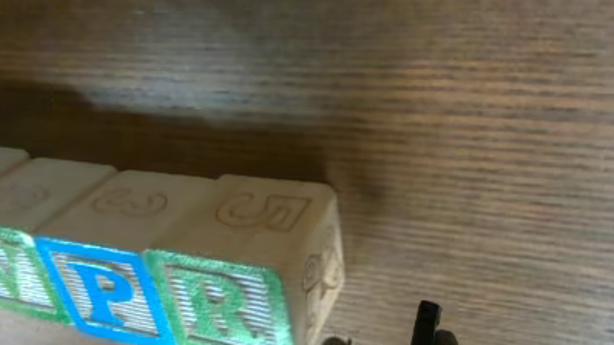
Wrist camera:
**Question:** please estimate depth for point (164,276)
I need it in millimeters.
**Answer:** 103mm, roughly.

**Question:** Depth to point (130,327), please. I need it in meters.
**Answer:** Roughly 0.117m from the viewpoint.

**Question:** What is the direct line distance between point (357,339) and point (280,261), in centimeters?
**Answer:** Approximately 5.5cm.

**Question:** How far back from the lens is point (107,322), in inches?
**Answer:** Roughly 4.7in from the viewpoint.

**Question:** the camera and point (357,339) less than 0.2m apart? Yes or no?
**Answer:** Yes

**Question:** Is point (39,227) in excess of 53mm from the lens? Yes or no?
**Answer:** Yes

